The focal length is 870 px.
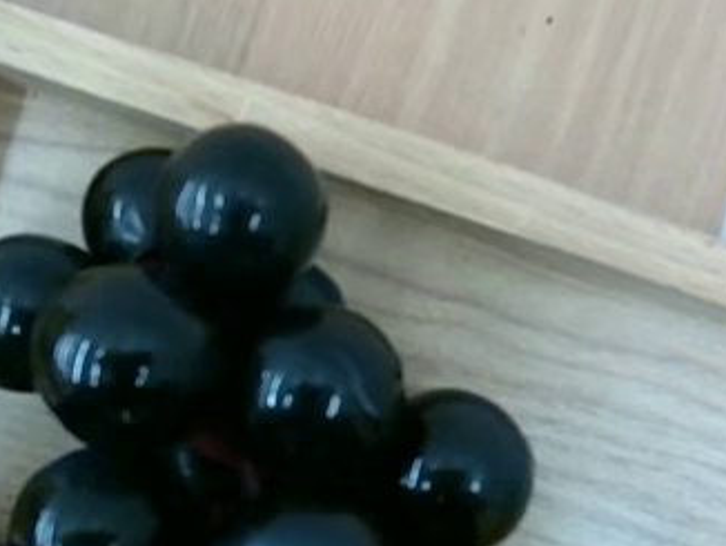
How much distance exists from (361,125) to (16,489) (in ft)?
0.24

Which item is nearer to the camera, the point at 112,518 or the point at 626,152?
the point at 112,518

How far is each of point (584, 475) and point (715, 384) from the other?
2.3cm

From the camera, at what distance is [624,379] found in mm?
131

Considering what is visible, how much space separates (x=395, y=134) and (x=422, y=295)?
0.086 feet

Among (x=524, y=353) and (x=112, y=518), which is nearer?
(x=112, y=518)

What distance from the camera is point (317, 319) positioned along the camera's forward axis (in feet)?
0.30

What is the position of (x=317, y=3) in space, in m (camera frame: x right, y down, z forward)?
(-0.008, -0.042, 0.138)

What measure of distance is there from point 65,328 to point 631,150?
94 millimetres

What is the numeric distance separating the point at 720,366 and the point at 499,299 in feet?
0.11

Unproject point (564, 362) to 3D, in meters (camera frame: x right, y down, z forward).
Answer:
(0.029, 0.013, 0.131)

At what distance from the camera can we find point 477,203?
0.378 ft

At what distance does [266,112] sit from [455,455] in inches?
1.97

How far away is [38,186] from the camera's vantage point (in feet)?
0.41

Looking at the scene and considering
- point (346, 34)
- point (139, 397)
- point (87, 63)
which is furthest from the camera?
point (346, 34)

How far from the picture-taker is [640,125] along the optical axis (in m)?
0.14

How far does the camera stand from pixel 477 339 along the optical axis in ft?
0.43

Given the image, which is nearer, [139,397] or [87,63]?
[139,397]

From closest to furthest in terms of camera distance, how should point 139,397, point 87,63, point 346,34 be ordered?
point 139,397, point 87,63, point 346,34

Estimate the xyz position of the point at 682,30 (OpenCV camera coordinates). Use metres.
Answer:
(0.048, -0.037, 0.142)

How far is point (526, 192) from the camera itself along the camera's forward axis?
0.379ft

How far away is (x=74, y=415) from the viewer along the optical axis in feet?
0.28

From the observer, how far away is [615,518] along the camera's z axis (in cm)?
13.1
